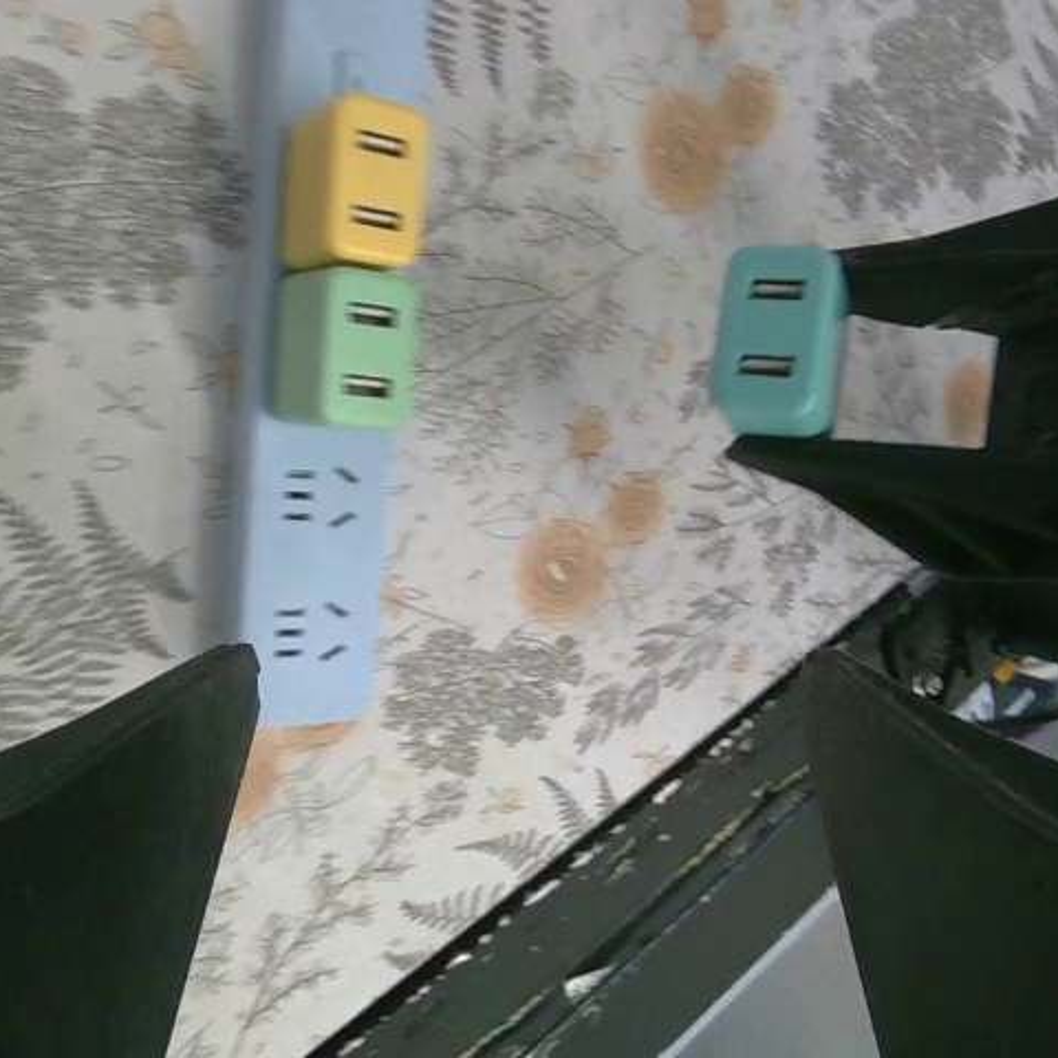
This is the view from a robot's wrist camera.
Query: Leave the rightmost of the two items and take the other. Which one gets taken, the light blue power strip at <340, 45> or the teal plug at <787, 292>?
(A) the teal plug
(B) the light blue power strip
Result: (B)
Query: To shift the view from the teal plug at <787, 292> toward the yellow plug at <360, 142>, should the camera pan left or right?
(A) right
(B) left
Result: (B)
